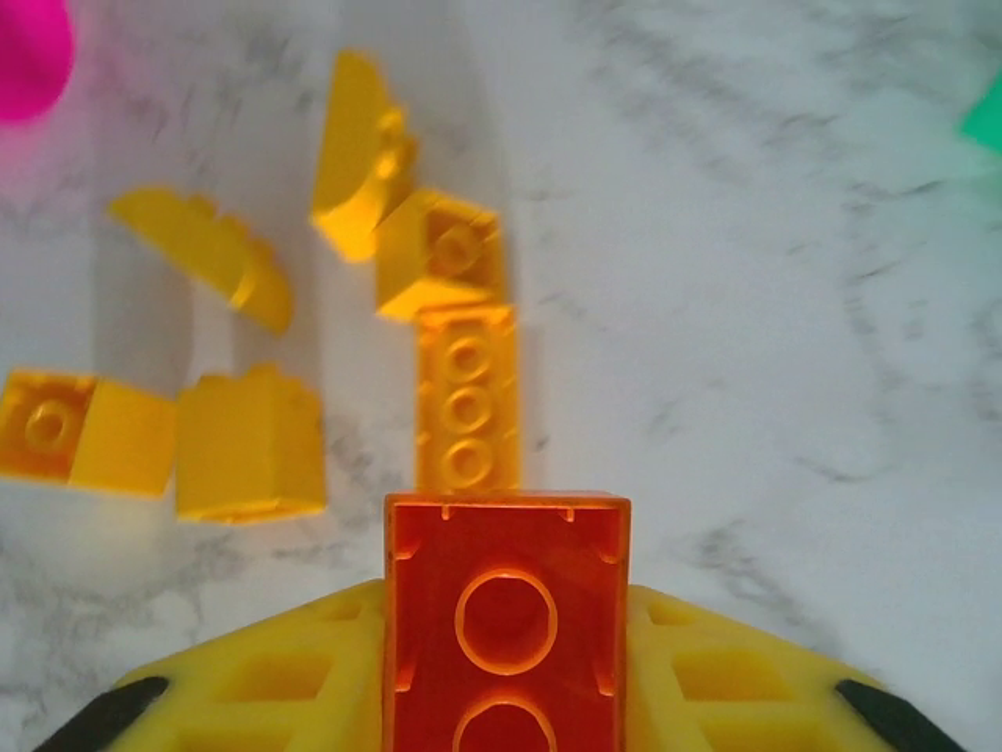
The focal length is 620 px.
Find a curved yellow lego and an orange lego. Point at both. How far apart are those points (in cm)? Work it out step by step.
Curved yellow lego: at (204, 242), depth ~ 19.5 cm
Orange lego: at (506, 586), depth ~ 7.8 cm
Gap in the image plane ~ 11.8 cm
Depth gap = 19.5 - 7.8 = 11.7 cm
Straight-line distance = sqrt(gap in the image plane**2 + depth gap**2) = sqrt(11.8**2 + 11.7**2) = 16.6 cm
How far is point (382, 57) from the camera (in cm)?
24.3
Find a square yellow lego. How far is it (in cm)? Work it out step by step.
Location: (440, 257)
Edge pixels: (377, 258), (502, 249)
Span in pixels = sqrt((502 - 377)**2 + (258 - 249)**2) = 125 px
True span ~ 4.1 cm
Distance from the camera = focal length * true span / span in pixels = 620 * 4.1 / 125 = 20.3 cm
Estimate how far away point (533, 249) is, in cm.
21.0
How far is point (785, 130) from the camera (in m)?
0.206
